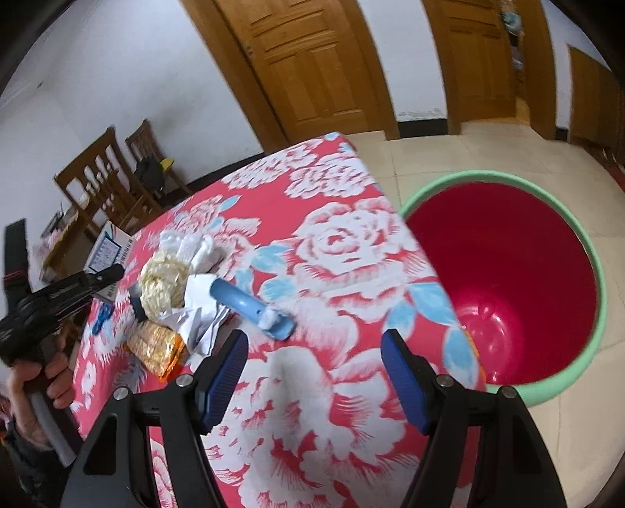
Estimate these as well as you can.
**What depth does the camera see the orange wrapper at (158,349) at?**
Approx. 17.1 cm

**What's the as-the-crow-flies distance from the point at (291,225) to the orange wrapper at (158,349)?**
Approx. 17.1 cm

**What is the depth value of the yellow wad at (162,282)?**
Approx. 18.8 cm

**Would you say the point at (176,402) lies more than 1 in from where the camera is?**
Yes

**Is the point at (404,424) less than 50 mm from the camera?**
No

